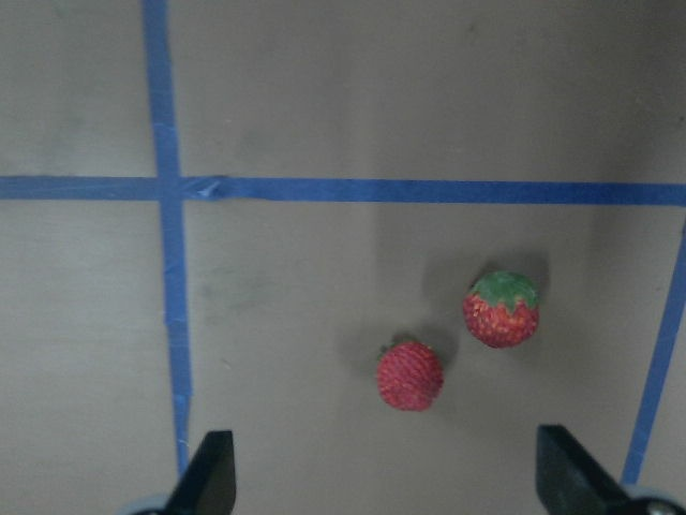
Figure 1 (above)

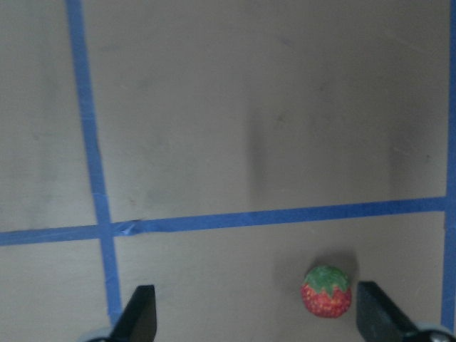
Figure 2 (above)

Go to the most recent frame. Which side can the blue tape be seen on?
Left.
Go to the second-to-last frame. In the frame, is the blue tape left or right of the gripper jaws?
Right.
